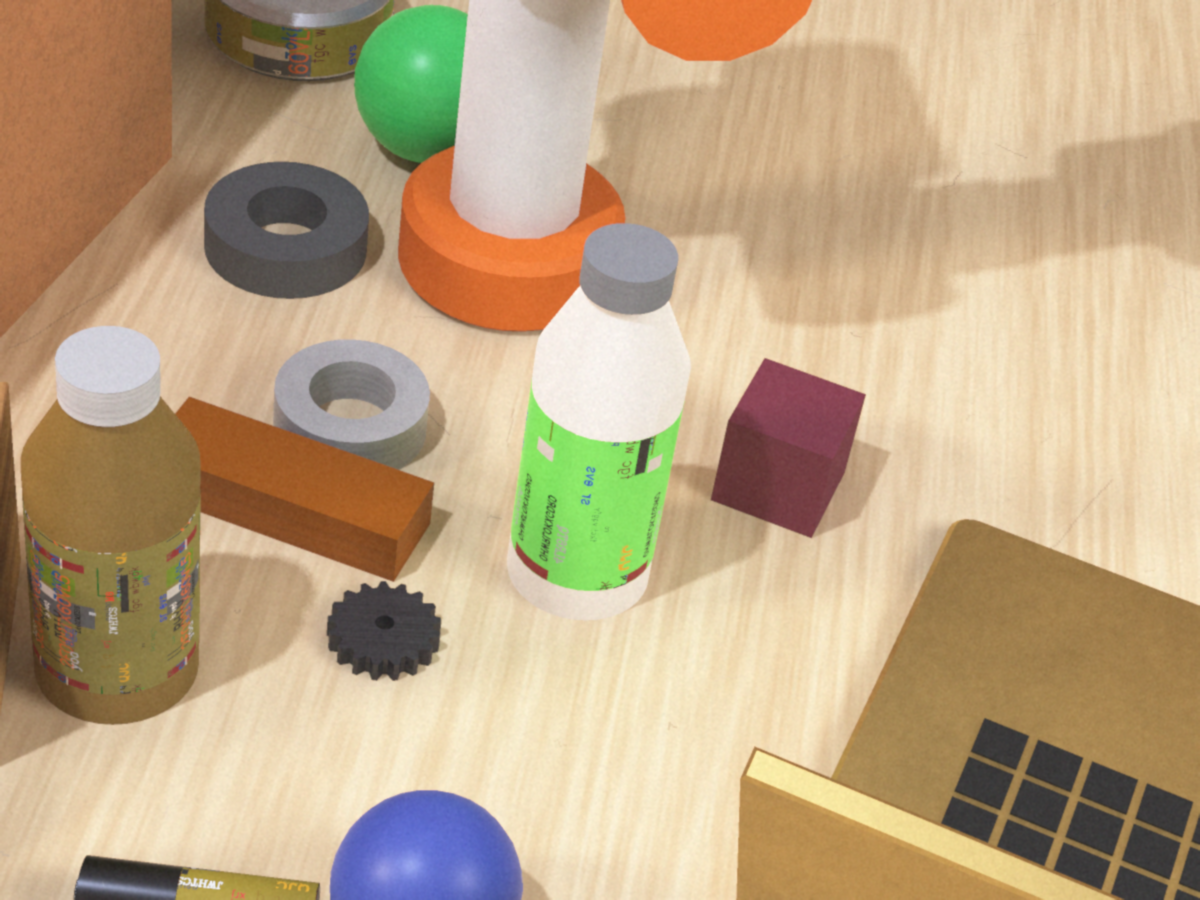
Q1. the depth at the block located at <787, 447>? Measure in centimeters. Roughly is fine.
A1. 81

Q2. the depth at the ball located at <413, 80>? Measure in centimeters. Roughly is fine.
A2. 93

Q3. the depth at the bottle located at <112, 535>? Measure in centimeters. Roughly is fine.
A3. 67

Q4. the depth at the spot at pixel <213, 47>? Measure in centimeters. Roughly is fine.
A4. 102

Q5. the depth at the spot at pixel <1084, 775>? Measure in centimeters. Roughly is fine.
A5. 75

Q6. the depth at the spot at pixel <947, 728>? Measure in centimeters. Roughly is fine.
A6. 76

